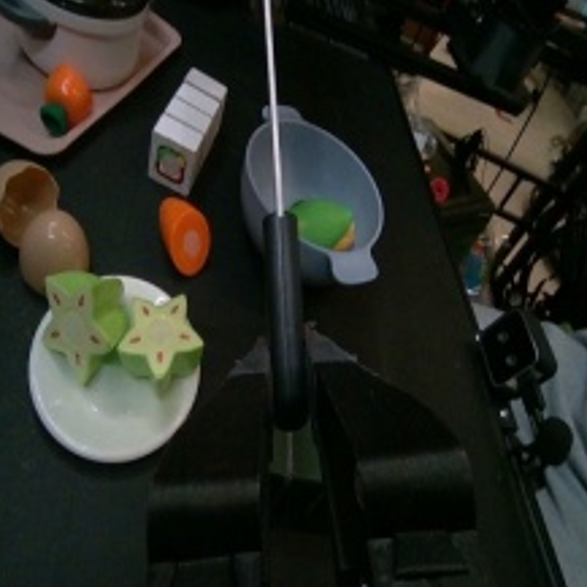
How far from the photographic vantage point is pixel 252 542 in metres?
0.071

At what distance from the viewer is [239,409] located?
94 mm

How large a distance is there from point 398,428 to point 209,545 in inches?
1.51

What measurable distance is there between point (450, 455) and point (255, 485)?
34mm

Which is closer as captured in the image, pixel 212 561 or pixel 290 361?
pixel 212 561

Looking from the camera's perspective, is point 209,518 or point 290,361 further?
point 290,361

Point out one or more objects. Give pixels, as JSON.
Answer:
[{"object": "black handle", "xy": [282, 317]}]

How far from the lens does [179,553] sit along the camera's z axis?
70mm

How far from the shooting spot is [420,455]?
0.245ft

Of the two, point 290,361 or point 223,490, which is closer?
point 223,490

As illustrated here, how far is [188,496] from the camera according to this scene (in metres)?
0.071

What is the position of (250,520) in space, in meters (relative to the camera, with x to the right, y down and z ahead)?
(-0.007, 0.028, 0.070)

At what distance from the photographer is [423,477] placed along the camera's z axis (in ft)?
0.240

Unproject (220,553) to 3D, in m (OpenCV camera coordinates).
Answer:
(-0.012, 0.033, 0.070)

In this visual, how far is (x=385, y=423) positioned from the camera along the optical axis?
85 millimetres

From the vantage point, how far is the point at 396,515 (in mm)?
72
